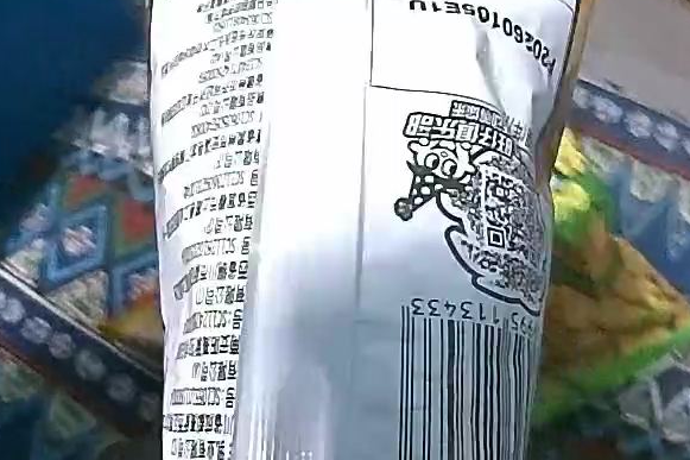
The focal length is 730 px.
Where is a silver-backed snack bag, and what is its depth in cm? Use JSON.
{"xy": [353, 335], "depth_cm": 7.5}
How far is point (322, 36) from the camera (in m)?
0.091
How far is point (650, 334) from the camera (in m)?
0.250
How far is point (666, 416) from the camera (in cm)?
26.2
